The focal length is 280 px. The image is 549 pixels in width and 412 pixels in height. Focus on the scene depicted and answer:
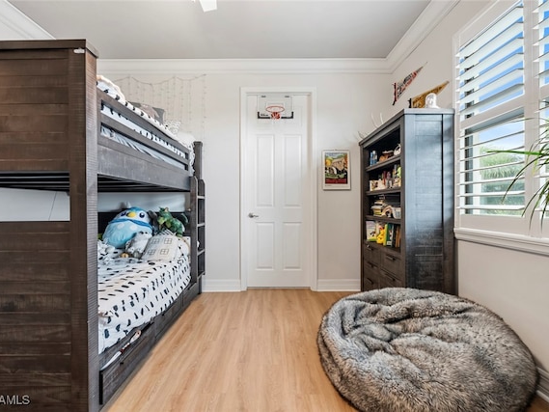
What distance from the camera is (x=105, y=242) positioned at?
8.53 ft

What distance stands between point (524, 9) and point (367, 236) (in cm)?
211

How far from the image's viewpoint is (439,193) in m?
2.11

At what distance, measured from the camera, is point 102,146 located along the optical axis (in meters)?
1.28

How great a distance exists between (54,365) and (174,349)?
0.84 m

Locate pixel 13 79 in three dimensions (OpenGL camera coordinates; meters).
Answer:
(-1.06, 0.51, -1.14)

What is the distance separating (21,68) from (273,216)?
257 cm

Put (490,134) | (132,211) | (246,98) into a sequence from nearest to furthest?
(490,134) < (132,211) < (246,98)

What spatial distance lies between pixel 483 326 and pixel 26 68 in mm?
2452

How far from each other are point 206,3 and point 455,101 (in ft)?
6.06

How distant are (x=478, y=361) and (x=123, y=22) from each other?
3.50 metres

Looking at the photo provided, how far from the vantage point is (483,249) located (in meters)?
1.82

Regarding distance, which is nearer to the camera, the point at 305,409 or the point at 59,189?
the point at 305,409

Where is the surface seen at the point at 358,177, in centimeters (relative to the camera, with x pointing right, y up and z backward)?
(98, 34, -332)

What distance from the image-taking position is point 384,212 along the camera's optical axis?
8.78 ft

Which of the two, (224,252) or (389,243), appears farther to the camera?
(224,252)

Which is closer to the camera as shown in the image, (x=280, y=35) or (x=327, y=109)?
(x=280, y=35)

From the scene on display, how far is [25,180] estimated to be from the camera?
5.45 ft

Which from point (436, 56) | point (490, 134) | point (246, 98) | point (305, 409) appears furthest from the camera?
point (246, 98)

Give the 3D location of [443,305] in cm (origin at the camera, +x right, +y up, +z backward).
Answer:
(103, -60, -173)

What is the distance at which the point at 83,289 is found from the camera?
116 centimetres

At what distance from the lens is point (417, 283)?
210 cm

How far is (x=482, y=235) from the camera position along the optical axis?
70.6 inches
